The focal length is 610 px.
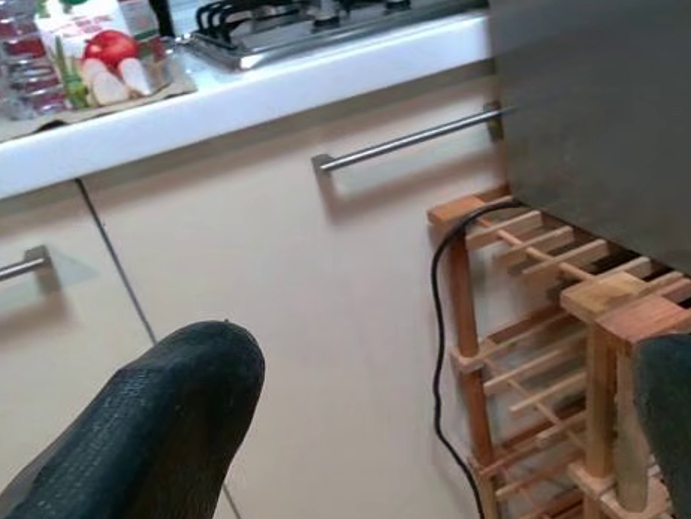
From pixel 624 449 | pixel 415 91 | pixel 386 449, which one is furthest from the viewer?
pixel 386 449

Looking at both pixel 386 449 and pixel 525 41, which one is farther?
pixel 386 449

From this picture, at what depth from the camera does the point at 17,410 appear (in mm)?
550

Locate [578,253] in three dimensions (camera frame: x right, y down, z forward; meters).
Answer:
(0.189, -0.005, 0.486)

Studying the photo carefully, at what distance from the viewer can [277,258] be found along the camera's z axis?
1.911 feet

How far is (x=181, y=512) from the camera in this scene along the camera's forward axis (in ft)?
0.242

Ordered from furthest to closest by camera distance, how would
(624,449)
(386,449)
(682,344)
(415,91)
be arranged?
(386,449) → (415,91) → (624,449) → (682,344)

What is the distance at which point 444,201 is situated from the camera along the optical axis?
622 millimetres

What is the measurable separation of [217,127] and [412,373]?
1.139ft

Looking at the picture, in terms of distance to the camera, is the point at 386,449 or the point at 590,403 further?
the point at 386,449

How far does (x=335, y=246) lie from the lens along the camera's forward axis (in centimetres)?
59.9

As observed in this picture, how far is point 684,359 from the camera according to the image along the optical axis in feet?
0.270

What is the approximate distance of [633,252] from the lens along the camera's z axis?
48.8 centimetres

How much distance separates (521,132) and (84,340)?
1.403 feet

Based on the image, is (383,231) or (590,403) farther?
(383,231)

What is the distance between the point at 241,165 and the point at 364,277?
0.168m

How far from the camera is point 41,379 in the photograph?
547mm

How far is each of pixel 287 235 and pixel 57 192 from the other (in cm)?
19.0

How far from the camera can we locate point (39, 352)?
1.767ft

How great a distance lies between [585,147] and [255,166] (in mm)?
276

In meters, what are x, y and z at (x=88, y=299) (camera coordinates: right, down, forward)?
(-0.217, 0.035, 0.537)

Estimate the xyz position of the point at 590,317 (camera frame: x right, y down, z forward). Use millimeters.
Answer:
(169, 40, 411)
